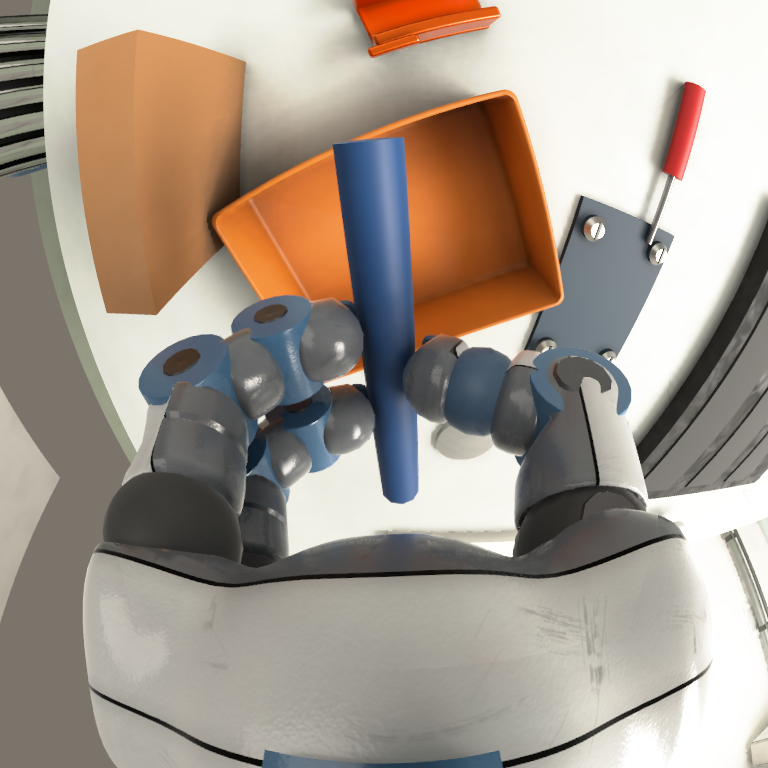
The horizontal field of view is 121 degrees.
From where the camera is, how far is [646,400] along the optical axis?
1.124 feet

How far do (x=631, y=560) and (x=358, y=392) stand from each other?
8.9 cm

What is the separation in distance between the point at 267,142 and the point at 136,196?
0.400ft

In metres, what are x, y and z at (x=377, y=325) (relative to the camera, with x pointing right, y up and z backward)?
(-0.002, 0.015, -0.091)

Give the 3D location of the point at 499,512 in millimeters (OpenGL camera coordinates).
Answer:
(167, -185, -484)

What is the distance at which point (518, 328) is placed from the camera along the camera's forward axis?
11.19 inches

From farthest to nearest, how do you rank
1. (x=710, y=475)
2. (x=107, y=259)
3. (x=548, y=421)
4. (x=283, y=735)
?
(x=710, y=475) → (x=107, y=259) → (x=548, y=421) → (x=283, y=735)

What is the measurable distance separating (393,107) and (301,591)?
23.9cm

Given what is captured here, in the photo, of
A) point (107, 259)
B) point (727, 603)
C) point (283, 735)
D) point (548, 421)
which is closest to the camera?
point (283, 735)

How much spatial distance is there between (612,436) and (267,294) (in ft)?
0.638

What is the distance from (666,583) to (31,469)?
3.402 m

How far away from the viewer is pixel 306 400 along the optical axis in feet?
0.345

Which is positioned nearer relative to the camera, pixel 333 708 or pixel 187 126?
pixel 333 708

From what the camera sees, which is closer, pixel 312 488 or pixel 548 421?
pixel 548 421

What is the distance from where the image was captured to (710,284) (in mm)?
243

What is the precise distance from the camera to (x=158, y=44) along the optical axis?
74 mm

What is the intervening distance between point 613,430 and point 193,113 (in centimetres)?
20.0

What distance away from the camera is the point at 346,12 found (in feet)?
0.437

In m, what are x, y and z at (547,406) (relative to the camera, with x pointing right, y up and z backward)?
(0.035, -0.005, -0.073)

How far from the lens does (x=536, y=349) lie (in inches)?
11.24

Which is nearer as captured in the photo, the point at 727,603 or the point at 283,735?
the point at 283,735

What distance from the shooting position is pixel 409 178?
20.6 cm

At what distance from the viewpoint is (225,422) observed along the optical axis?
0.213 feet
